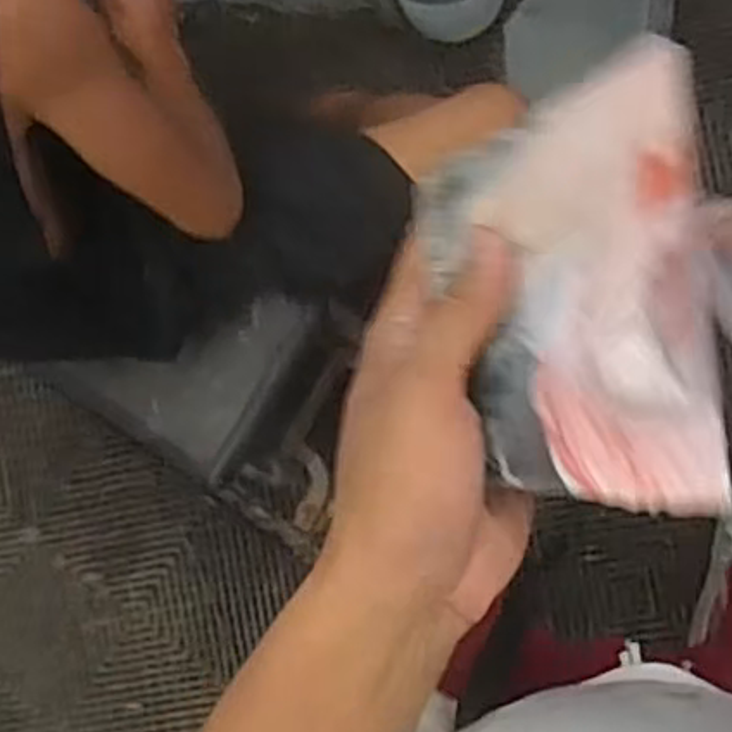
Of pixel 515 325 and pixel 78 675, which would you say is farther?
pixel 78 675

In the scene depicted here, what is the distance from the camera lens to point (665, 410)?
0.31 metres

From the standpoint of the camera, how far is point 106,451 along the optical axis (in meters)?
1.59

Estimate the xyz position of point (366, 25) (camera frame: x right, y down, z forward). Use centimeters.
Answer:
(0.2, -47.8, 146.4)

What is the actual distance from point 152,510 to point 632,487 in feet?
4.39

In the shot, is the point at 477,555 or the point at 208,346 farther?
the point at 208,346

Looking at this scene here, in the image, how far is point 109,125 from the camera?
85.1 centimetres

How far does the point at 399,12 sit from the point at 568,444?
119.2 cm

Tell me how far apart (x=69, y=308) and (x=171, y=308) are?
0.10 metres

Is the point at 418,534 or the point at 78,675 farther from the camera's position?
the point at 78,675

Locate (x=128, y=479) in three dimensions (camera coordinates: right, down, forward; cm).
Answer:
(-35.0, 16.7, 158.7)

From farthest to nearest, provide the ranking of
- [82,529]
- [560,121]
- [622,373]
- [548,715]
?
[82,529]
[548,715]
[560,121]
[622,373]

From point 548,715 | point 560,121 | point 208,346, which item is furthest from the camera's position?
point 208,346

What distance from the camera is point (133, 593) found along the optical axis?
1.61 metres

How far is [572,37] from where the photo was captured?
139.2 centimetres

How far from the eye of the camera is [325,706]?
344 mm

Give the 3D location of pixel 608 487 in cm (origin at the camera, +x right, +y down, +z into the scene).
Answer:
(7.7, 3.9, 32.9)

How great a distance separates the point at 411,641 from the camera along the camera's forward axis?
35.1 cm

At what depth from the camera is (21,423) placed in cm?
158.8

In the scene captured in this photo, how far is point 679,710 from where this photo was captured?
1.419 ft

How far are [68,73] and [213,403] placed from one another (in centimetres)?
48.4

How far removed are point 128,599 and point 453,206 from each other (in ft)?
4.44

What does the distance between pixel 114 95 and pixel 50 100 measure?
52mm
